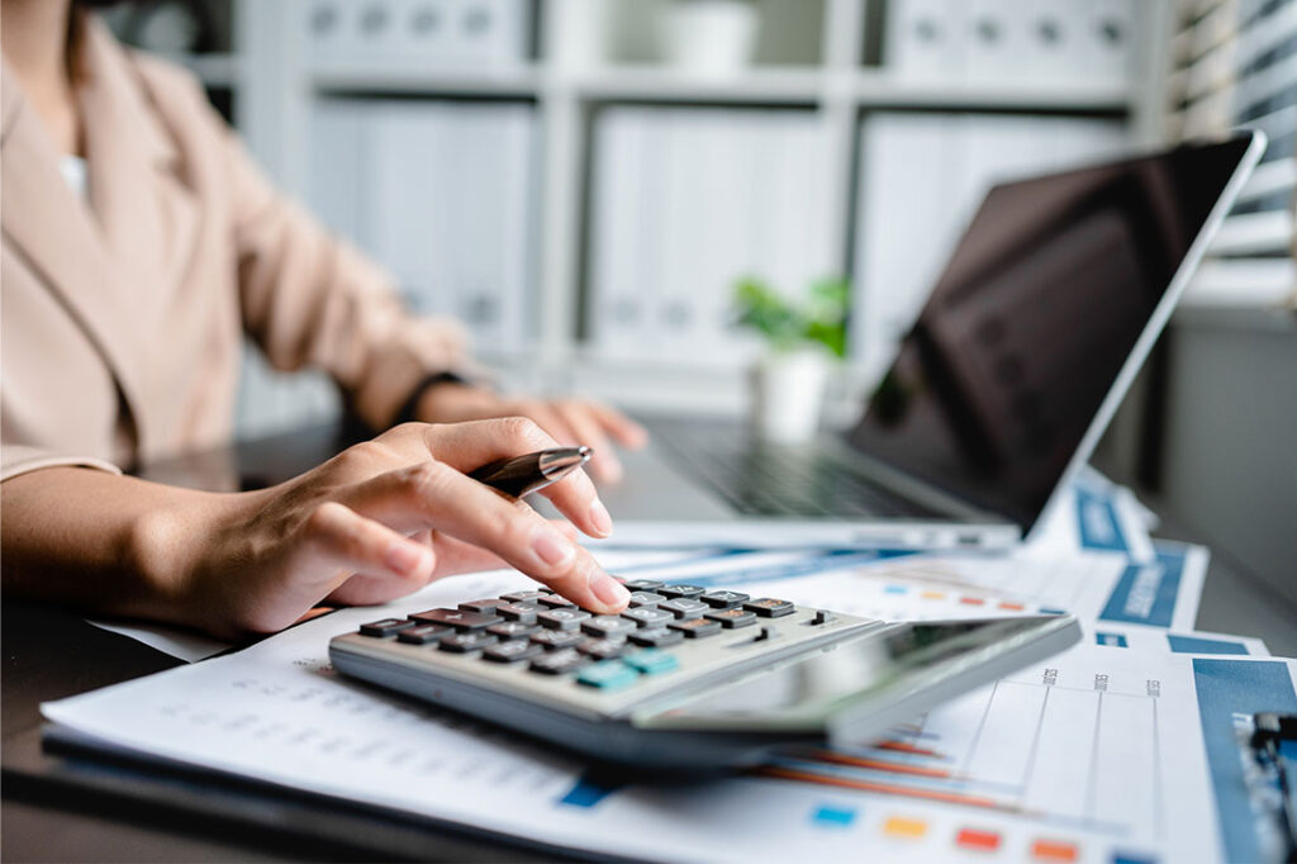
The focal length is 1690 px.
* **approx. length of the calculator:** 229 millimeters
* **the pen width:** 13 millimeters
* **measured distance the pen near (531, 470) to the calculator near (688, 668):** 91 millimeters
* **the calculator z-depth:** 525 millimeters
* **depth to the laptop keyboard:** 867 millimeters
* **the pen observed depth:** 568 millimeters
